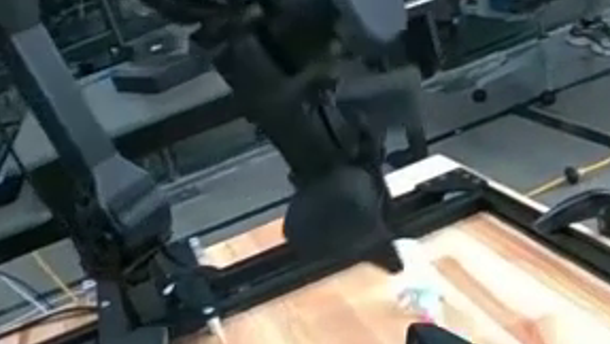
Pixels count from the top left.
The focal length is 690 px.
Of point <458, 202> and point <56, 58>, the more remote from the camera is point <458, 202>.
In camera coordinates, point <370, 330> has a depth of 600 mm.
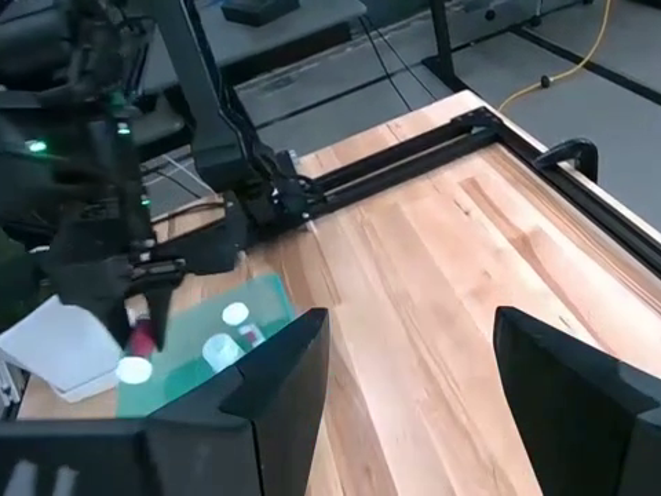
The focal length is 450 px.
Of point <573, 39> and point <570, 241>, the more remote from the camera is point <573, 39>.
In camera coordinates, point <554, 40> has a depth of 2514 mm.
